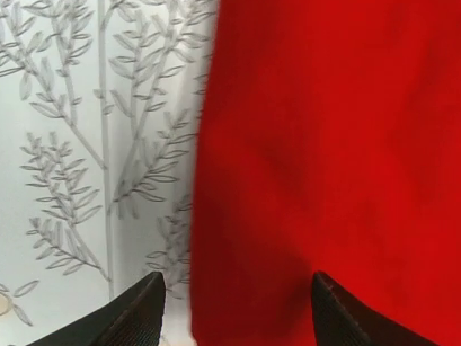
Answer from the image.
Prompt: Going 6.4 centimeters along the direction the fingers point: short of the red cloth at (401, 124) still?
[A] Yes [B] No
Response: B

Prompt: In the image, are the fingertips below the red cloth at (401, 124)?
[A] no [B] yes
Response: B

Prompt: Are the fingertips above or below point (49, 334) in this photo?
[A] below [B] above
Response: B

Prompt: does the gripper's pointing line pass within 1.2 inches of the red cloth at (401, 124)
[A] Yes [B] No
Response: B

